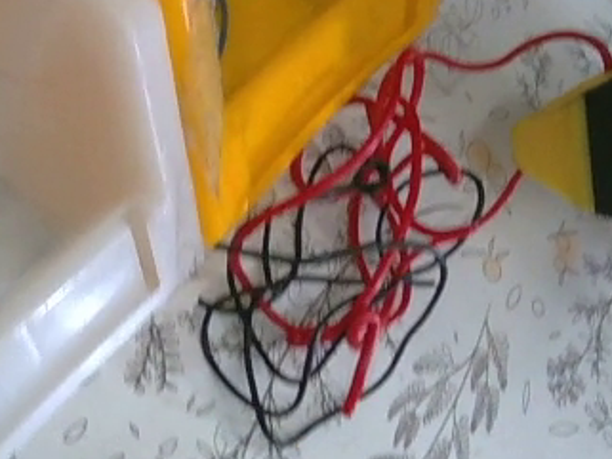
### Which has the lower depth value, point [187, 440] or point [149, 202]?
point [149, 202]

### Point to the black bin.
Can't see any black bin

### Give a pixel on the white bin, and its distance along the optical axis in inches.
[42, 94], 5.6 in

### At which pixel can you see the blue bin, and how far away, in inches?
Not in the image

